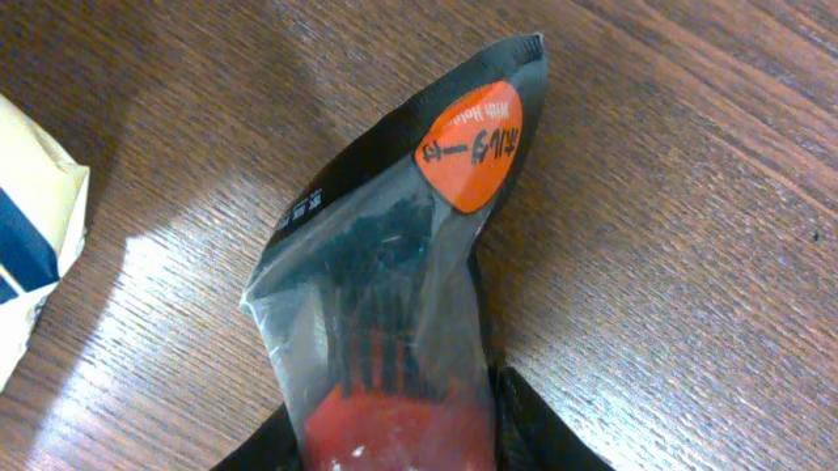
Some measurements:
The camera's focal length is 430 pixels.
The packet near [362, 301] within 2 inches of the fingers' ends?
Yes

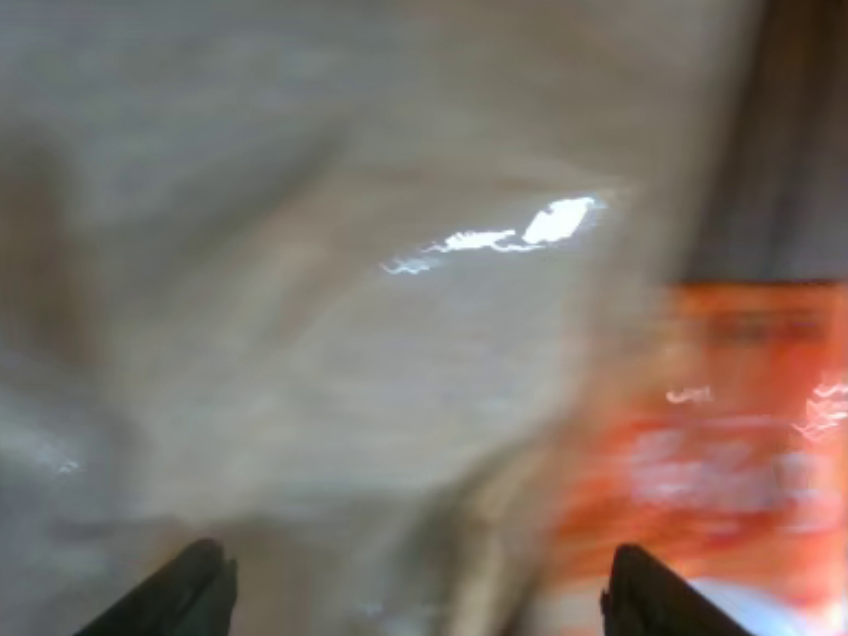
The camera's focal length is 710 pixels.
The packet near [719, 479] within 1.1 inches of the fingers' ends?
No

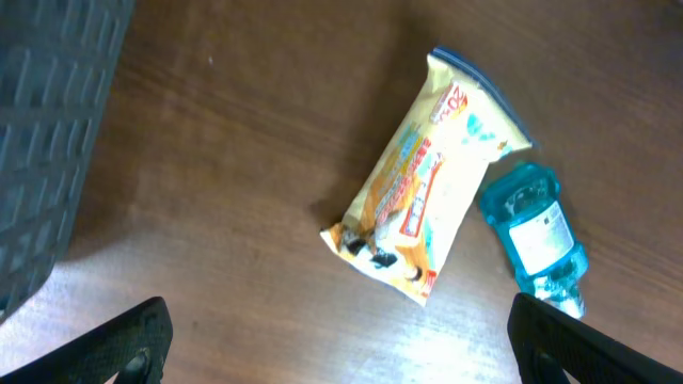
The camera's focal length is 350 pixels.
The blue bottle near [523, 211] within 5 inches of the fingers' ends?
No

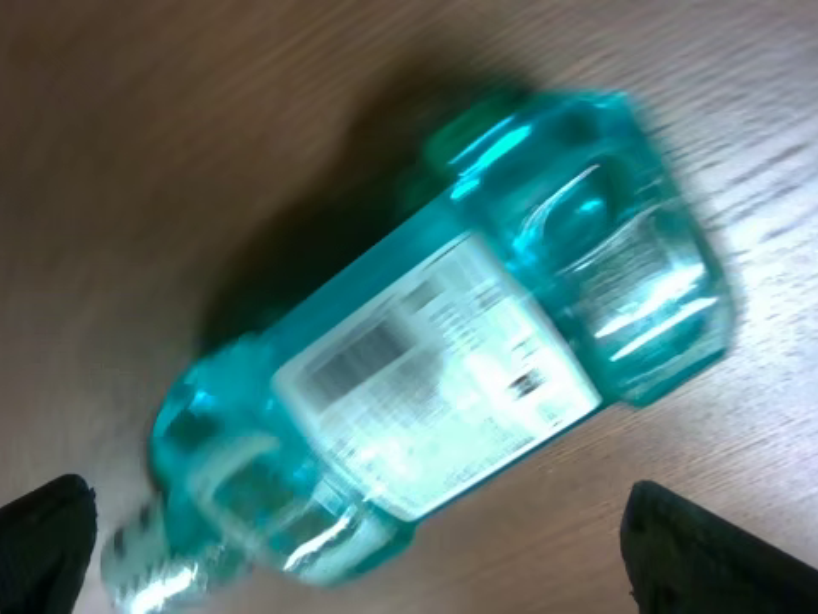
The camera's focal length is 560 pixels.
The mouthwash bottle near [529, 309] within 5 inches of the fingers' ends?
Yes

